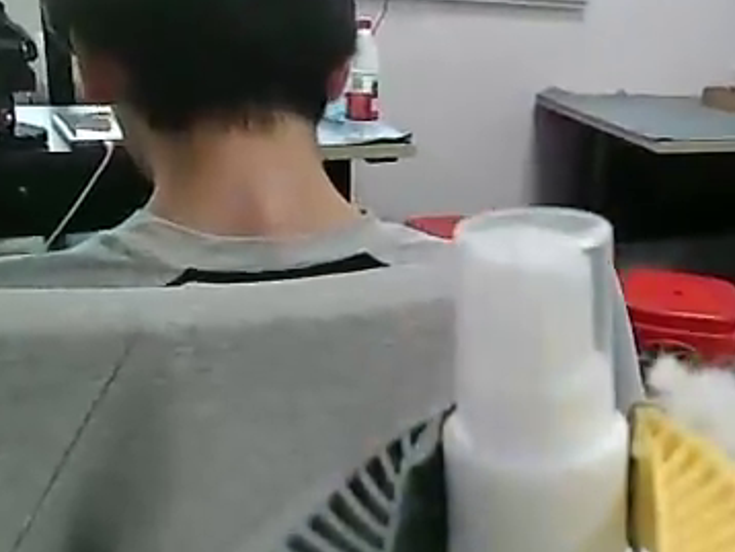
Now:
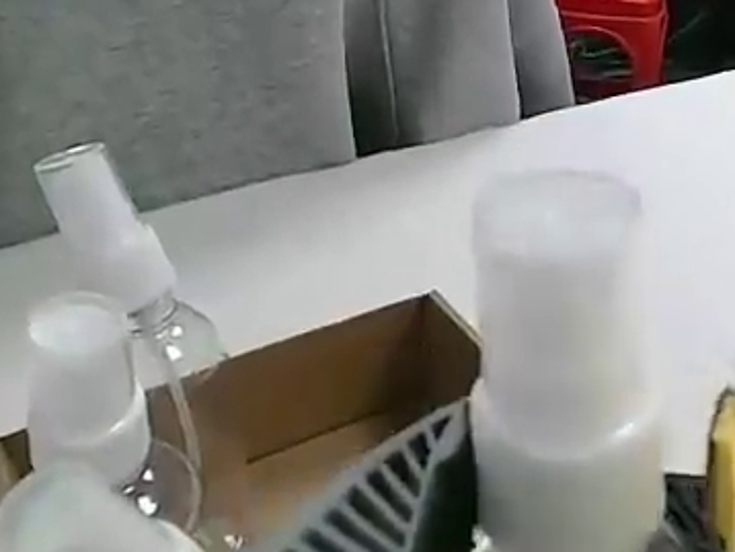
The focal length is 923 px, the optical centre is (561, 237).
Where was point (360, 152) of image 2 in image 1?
hidden
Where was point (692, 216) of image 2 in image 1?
out of view
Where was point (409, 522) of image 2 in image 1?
on the gripper
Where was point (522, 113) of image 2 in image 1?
hidden
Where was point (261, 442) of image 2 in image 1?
out of view
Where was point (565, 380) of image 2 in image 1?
moved
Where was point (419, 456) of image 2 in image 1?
on the gripper
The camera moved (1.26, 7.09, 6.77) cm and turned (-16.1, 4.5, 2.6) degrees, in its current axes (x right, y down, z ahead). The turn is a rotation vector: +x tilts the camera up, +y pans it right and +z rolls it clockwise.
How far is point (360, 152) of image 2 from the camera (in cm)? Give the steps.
Match in image 1: hidden, so can't triangulate
Depth: about 53.9 cm
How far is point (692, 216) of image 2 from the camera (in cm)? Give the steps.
Match in image 1: out of view, so can't triangulate
Depth: about 48.5 cm
